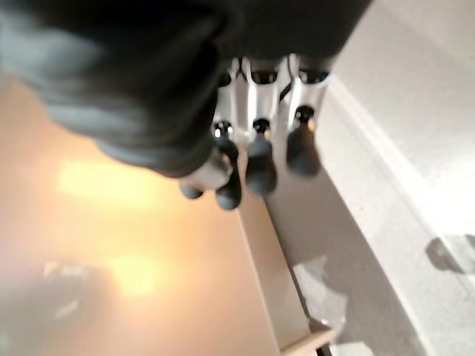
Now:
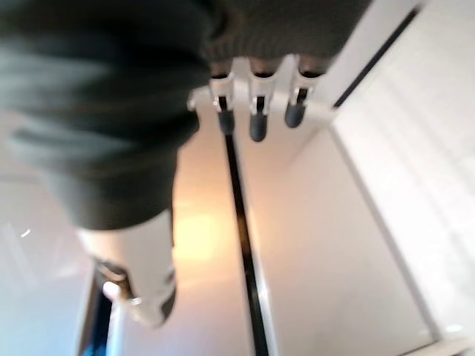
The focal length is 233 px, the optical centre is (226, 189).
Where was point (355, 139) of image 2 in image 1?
hidden
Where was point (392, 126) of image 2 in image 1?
hidden
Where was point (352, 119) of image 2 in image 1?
hidden
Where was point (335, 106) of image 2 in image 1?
hidden
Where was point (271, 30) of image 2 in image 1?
on the gripper
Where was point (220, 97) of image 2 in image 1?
on the gripper
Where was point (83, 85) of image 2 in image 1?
on the gripper
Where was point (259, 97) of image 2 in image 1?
on the gripper
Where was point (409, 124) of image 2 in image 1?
hidden
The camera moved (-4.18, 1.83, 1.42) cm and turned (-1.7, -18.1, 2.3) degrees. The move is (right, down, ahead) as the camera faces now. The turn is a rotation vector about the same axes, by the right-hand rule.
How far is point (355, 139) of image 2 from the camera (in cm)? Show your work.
Match in image 1: hidden, so can't triangulate
Estimated depth ≈ 105.2 cm
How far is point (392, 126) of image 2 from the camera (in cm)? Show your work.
Match in image 1: hidden, so can't triangulate
Estimated depth ≈ 90.1 cm
